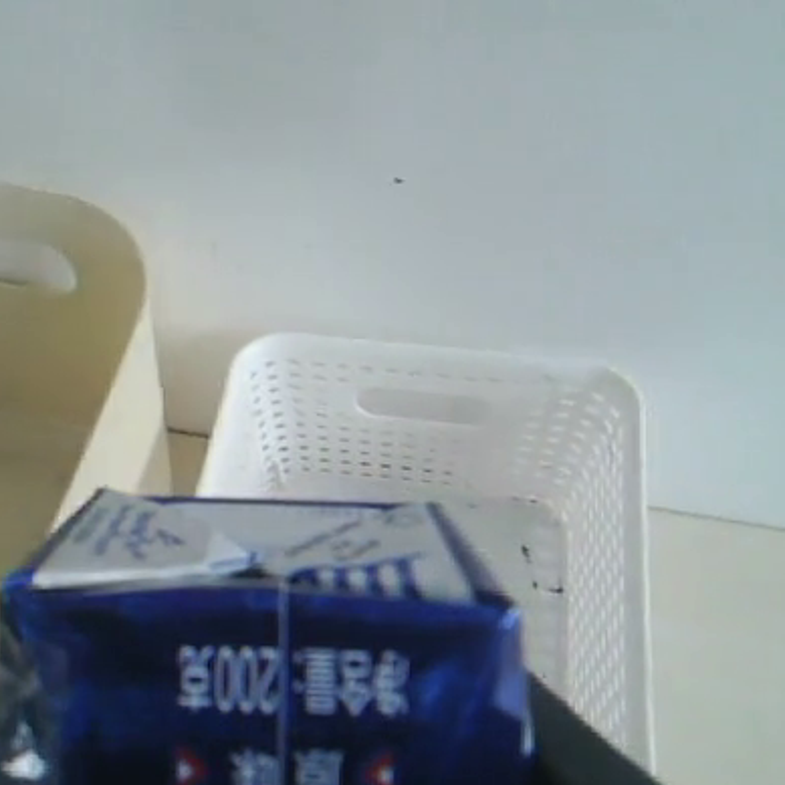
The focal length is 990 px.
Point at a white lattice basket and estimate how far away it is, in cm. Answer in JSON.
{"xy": [527, 444], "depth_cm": 38.9}
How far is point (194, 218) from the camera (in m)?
0.350
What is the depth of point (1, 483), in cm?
45.2
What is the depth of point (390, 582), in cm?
8.4
